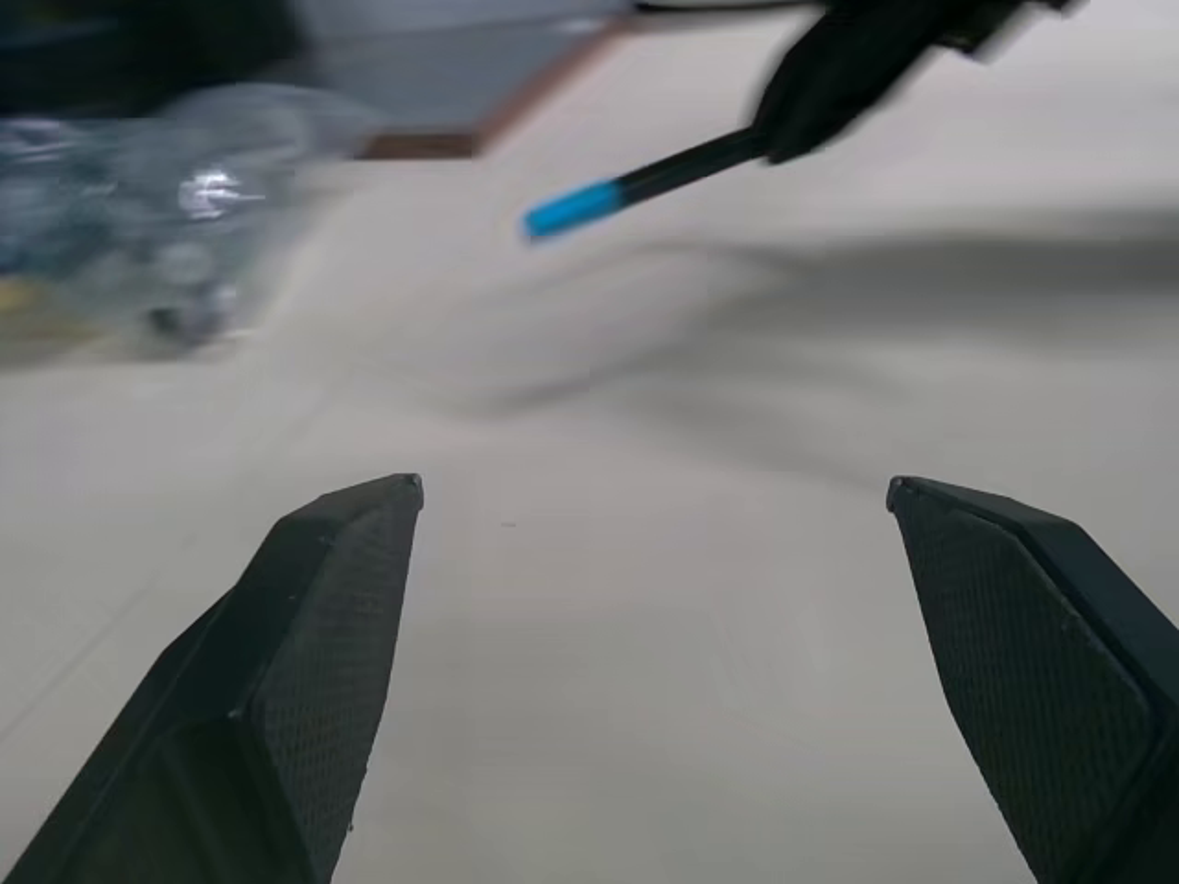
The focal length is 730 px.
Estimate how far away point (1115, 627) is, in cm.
6.2
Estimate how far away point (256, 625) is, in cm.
6.3
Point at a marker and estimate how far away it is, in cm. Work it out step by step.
Position in the image: (599, 201)
Edge pixels: (525, 228), (754, 143)
Span in pixels = sqrt((754 - 525)^2 + (228 - 143)^2) = 244 px
Actual span: about 8.4 cm
Depth = focal length * actual span / span in pixels = 730 * 8.4 / 244 = 25.1 cm
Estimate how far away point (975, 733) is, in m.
0.080
